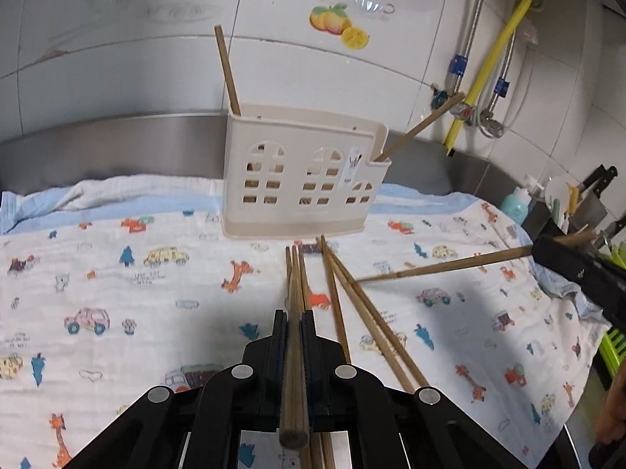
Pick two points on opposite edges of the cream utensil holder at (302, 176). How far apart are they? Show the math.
Actual span ≈ 15.4 cm
Edges: (303, 237), (310, 109)
Span in pixels = √((310 − 303)² + (237 − 109)²) = 128 px
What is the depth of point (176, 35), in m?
0.24
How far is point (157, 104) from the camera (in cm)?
29.6
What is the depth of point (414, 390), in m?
0.20
